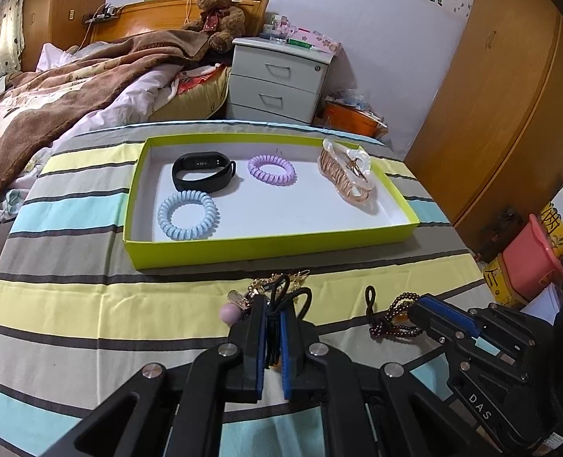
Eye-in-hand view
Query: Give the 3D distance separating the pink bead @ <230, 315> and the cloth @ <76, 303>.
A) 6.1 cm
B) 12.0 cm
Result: B)
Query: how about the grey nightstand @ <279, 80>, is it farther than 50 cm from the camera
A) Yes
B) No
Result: A)
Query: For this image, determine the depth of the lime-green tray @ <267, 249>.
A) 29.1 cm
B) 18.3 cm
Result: B)
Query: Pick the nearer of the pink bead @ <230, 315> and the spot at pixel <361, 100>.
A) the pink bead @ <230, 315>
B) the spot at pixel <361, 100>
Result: A)
